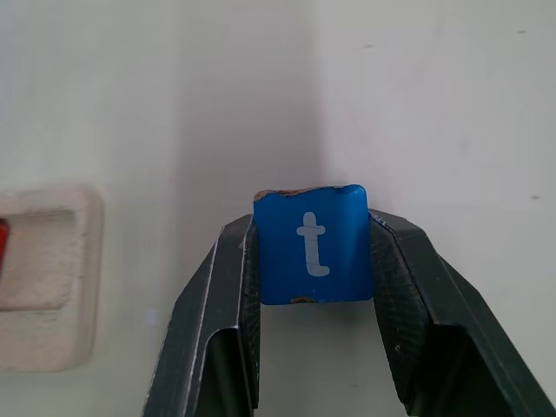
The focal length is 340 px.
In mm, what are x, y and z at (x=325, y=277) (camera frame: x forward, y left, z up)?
(90, -13, -18)

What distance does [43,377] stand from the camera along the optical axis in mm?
104

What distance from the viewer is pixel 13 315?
107 millimetres

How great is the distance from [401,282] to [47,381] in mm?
108

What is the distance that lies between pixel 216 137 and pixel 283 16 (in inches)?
2.01

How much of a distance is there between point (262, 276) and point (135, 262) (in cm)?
4.3

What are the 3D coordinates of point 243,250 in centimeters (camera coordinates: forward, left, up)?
(7.5, 0.7, -0.9)

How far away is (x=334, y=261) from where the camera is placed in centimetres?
9.0

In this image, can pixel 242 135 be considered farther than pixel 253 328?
Yes

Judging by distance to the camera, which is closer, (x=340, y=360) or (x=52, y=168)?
(x=340, y=360)

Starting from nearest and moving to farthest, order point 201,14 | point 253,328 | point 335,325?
point 253,328
point 335,325
point 201,14

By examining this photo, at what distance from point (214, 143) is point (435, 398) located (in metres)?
0.093

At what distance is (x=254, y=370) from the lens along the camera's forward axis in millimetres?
70

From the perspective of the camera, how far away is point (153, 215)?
11.0cm

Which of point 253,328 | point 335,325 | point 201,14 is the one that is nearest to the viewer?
point 253,328

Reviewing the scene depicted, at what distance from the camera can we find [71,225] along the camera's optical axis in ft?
0.365

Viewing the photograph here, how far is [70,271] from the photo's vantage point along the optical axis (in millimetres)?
108

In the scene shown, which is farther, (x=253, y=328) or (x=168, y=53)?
(x=168, y=53)

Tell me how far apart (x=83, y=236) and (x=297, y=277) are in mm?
71

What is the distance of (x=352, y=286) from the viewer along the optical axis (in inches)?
3.49

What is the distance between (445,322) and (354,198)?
40mm

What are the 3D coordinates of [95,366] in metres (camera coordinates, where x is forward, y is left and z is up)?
(0.102, 0.054, -0.048)

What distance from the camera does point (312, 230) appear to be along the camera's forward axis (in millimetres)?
91
